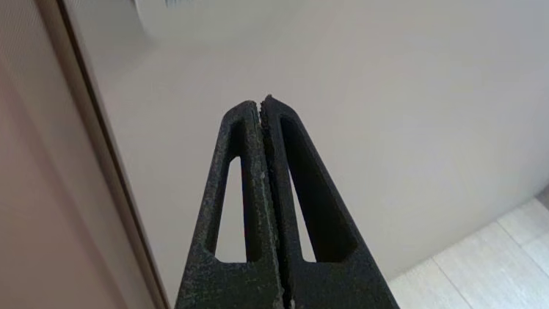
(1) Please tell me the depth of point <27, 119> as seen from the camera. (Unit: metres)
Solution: Roughly 0.369 metres.
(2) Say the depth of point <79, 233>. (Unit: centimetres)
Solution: It's 50.5 centimetres away.
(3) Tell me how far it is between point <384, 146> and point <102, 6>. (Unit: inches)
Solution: They're about 15.8 inches apart.
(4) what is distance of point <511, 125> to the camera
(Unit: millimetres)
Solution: I'd say 768 millimetres.
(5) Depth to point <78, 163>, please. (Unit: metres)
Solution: I'd say 0.409 metres.
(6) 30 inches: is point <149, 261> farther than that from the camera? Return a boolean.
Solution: false
